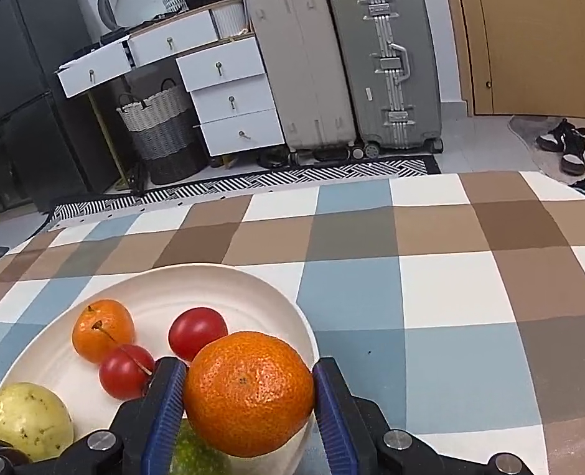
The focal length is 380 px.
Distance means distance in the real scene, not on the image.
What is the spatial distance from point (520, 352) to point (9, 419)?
298 millimetres

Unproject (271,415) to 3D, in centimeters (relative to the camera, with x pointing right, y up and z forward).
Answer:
(-0.5, -5.0, 10.0)

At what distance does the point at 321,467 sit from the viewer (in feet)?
0.538

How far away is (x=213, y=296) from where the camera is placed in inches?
10.78

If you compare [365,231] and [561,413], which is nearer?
[561,413]

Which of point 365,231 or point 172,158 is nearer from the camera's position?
point 365,231

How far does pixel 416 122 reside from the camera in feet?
5.998

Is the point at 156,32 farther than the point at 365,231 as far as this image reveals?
Yes

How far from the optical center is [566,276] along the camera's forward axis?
0.762 ft

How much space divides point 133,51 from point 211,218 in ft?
6.356

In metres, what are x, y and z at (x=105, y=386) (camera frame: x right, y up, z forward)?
(-0.114, -0.091, 0.201)

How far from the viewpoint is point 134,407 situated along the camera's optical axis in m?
0.085

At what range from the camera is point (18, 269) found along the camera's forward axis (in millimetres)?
430

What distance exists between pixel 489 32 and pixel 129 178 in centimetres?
295.9

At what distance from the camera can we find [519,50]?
2.316 meters

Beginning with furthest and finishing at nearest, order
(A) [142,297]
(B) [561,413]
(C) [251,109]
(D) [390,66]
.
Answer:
(C) [251,109], (D) [390,66], (A) [142,297], (B) [561,413]

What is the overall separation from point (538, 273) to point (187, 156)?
7.521 feet

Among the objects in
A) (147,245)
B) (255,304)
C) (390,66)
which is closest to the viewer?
(255,304)

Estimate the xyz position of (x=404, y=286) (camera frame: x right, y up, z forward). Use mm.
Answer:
(80, -33, 264)

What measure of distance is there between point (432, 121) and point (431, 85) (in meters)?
0.194

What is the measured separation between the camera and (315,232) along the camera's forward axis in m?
0.344

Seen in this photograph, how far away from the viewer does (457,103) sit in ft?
8.476

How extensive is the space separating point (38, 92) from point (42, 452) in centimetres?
281.2
